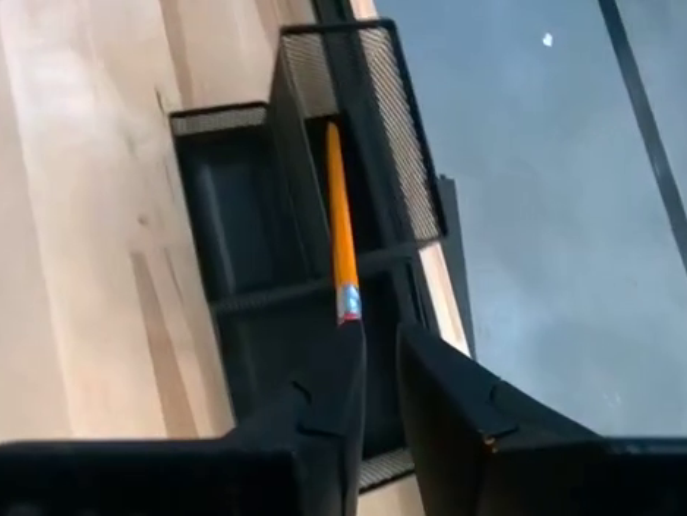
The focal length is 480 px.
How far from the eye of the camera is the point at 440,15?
4.308 ft

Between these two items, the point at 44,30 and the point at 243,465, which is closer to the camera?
the point at 243,465

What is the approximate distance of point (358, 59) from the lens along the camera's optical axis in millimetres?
207

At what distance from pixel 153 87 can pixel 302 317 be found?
16.0 centimetres

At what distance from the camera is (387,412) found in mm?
277

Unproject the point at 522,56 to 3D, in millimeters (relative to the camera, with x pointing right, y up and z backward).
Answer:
(510, 575, -1361)

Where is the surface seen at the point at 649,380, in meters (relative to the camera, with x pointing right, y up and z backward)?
(0.829, -0.332, -1.286)

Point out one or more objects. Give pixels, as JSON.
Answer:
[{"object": "orange pencil", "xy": [339, 227]}]

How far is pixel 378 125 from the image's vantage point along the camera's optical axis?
210mm

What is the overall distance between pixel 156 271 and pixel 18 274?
0.221 feet

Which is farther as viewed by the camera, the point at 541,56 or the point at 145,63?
the point at 541,56

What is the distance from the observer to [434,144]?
4.080 feet

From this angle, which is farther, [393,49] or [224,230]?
[224,230]

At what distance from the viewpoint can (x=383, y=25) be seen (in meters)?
0.21

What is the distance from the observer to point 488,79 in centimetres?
131.9

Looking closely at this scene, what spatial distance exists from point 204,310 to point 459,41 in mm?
1286

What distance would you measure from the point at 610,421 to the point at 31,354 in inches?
53.76

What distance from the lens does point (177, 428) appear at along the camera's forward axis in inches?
9.81
